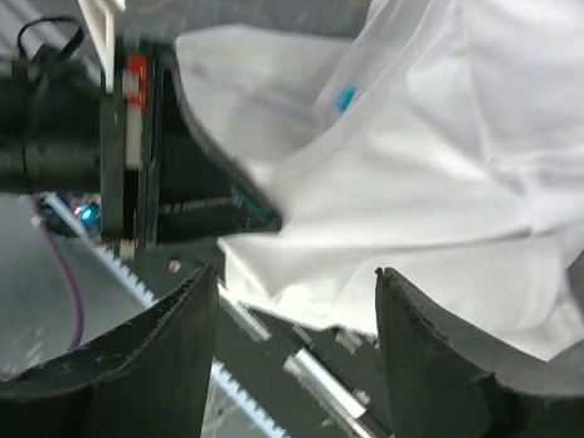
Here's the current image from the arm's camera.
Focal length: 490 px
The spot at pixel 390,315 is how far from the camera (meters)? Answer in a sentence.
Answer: The spot at pixel 390,315 sits 0.126 meters from the camera.
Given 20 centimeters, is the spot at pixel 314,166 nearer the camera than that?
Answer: No.
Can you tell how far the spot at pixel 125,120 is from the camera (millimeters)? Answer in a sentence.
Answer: The spot at pixel 125,120 appears at a camera distance of 219 millimeters.
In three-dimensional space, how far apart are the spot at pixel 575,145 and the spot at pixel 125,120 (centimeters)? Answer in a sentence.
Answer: The estimated distance from the spot at pixel 125,120 to the spot at pixel 575,145 is 24.5 centimeters.
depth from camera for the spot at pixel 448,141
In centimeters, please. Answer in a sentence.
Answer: From the viewpoint of this photo, the spot at pixel 448,141 is 30.3 centimeters away.
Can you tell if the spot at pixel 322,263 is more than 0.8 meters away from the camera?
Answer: No.
